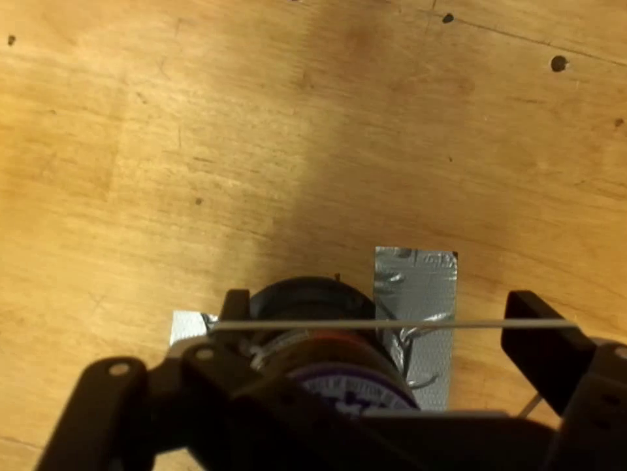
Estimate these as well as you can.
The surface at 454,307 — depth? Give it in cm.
28.8

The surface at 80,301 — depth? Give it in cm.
27.9

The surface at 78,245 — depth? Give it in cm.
27.8

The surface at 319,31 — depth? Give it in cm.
28.0

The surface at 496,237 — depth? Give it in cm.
28.8

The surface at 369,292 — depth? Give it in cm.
28.6

